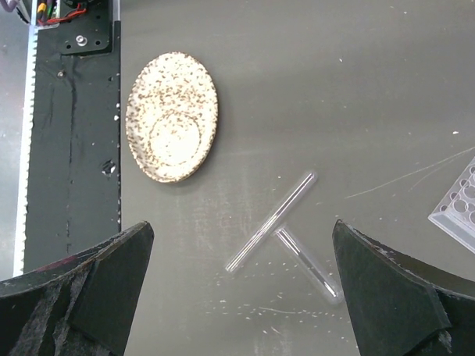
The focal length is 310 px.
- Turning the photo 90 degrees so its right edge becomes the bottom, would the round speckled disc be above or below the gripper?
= above
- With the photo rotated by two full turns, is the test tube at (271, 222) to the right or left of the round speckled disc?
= right
